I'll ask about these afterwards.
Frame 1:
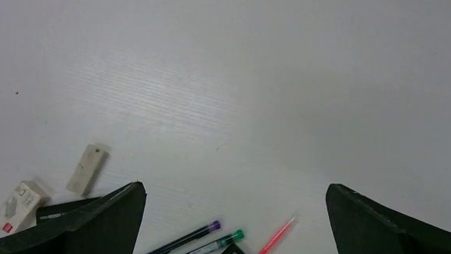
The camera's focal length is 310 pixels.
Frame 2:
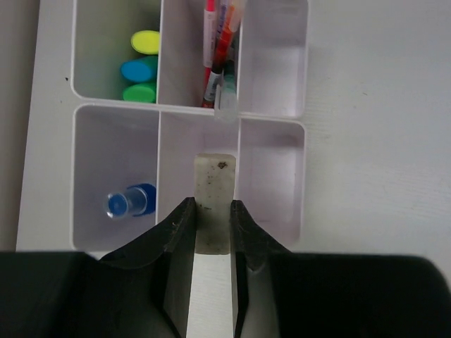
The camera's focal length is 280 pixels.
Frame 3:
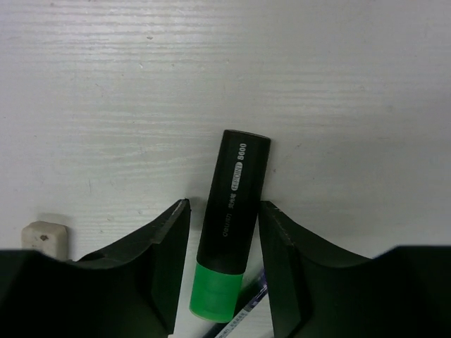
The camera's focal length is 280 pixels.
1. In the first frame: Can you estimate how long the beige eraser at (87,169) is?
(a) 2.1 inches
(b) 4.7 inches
a
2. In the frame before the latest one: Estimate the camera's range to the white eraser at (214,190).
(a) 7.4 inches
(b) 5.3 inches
b
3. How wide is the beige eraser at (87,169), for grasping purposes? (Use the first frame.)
0.9 inches.
